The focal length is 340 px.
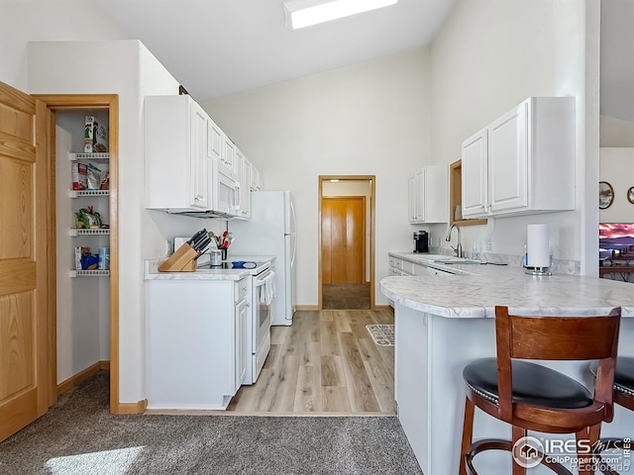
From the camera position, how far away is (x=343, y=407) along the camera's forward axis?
7.42ft

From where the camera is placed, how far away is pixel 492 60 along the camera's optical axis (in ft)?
10.8

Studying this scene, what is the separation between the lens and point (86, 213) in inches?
103

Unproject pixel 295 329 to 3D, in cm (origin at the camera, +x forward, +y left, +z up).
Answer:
(423, 26, -113)

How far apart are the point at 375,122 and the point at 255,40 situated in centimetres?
222

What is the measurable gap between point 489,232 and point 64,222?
12.1 feet

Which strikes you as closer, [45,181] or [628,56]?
[45,181]

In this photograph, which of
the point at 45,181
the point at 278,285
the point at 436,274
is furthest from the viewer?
the point at 278,285

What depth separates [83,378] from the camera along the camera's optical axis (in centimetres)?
271

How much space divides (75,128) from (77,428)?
2113mm

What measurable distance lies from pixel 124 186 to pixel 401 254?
3.58 meters

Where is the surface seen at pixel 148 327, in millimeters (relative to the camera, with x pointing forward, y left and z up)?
(2250, 1106, -587)

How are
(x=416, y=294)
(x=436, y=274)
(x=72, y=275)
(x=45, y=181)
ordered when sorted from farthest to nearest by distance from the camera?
(x=436, y=274)
(x=72, y=275)
(x=45, y=181)
(x=416, y=294)

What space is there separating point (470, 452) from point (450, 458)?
15cm

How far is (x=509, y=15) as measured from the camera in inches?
117

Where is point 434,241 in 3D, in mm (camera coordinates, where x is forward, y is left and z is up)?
(5137, -1755, -67)

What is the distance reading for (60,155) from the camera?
98.0 inches

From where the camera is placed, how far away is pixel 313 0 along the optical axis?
3330 mm

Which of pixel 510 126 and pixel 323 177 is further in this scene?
pixel 323 177

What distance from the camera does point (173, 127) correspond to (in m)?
2.27

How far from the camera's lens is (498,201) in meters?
2.57

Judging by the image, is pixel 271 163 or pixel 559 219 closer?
pixel 559 219

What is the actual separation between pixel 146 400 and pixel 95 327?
101cm
